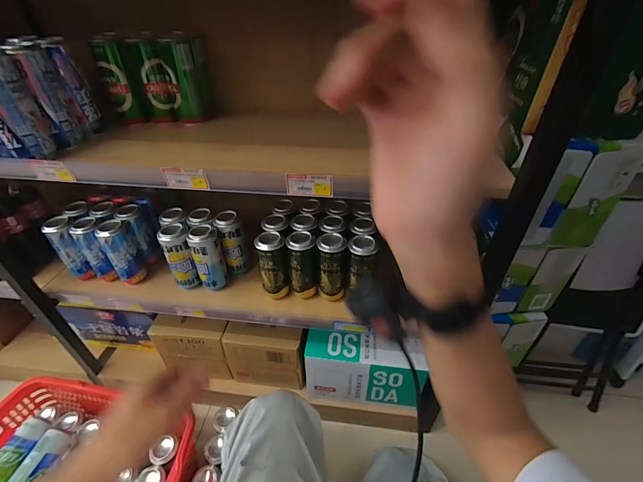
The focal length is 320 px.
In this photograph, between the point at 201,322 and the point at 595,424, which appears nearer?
the point at 201,322

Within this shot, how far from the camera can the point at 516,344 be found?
0.789 metres

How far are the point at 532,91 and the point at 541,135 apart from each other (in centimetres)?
13.3

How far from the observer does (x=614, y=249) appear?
795 mm

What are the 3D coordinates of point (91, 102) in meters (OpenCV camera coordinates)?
(-0.443, -0.268, 0.619)

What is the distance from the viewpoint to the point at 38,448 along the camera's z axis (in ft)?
2.181

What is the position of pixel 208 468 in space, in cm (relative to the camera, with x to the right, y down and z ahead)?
(-24.9, 50.3, 70.9)

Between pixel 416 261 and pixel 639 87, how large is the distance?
48.8cm

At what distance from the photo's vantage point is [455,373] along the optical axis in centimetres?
28.0

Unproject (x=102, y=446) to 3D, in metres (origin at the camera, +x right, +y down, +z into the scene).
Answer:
(-0.191, 0.179, 0.280)

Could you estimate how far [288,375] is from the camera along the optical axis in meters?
0.877

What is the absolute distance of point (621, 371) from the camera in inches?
39.50

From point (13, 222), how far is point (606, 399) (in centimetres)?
173.4

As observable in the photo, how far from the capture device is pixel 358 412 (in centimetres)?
91.5

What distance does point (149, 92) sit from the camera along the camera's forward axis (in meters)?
0.651

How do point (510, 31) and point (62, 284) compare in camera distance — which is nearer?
point (510, 31)

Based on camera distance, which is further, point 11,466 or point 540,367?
point 540,367

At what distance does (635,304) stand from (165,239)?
1194mm

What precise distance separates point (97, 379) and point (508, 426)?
108.2cm

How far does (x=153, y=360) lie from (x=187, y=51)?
37.35 inches

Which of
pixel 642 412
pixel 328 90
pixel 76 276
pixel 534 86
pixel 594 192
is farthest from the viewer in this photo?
pixel 642 412

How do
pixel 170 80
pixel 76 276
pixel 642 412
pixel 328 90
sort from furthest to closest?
pixel 642 412 → pixel 76 276 → pixel 170 80 → pixel 328 90

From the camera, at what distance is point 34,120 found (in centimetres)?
52.0
